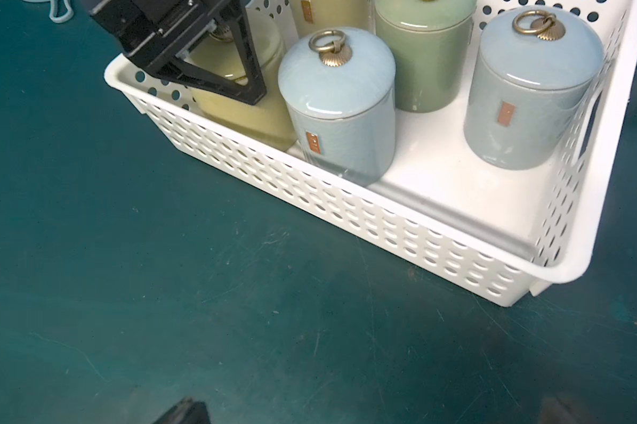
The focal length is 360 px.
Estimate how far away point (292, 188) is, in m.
0.268
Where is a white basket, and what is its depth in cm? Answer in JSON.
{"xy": [497, 228], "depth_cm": 28.5}
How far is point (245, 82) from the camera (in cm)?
25.4
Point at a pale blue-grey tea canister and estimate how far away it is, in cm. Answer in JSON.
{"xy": [540, 50], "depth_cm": 23.9}
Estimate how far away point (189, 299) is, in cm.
27.0
